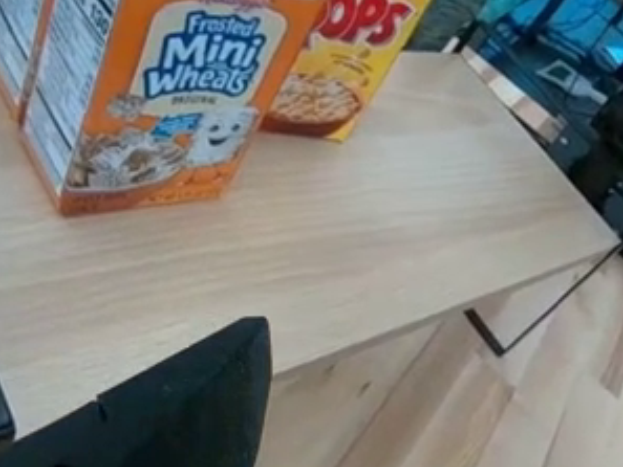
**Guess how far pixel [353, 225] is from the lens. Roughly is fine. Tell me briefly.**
The z-distance from the camera to pixel [353, 225] is 34 cm.

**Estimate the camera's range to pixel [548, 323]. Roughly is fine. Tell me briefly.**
Along the camera's viewing axis, pixel [548, 323] is 60 cm out.

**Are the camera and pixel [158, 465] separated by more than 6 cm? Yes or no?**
yes

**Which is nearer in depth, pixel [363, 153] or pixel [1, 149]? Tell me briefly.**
Of pixel [363, 153] and pixel [1, 149], nearest the camera position is pixel [1, 149].

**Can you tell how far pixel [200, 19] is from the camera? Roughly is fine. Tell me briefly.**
Relative to the camera, pixel [200, 19] sits at a depth of 22 cm.

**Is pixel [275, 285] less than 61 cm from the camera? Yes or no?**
yes

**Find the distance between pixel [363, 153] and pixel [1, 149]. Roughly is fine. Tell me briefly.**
distance from pixel [363, 153] to pixel [1, 149] is roughly 18 cm

